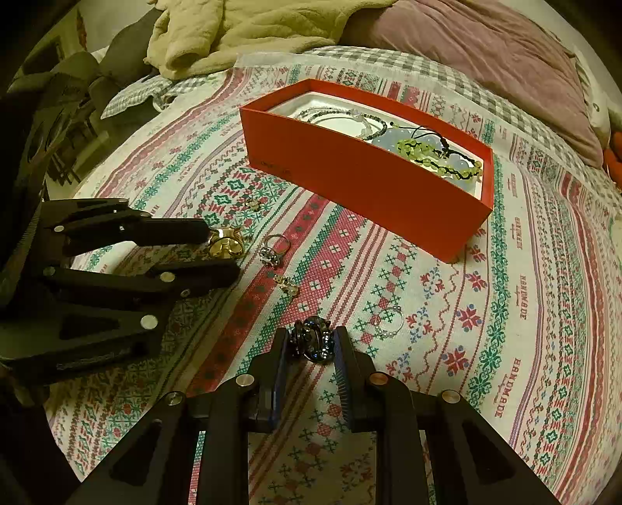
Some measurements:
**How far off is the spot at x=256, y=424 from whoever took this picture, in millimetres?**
about 62 millimetres

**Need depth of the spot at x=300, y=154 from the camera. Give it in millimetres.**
about 150 millimetres

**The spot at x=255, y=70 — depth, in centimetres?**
about 31.0 centimetres

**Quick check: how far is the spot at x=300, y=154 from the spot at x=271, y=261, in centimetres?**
about 7.6 centimetres

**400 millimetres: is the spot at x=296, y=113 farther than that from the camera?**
no

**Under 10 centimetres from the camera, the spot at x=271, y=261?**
no

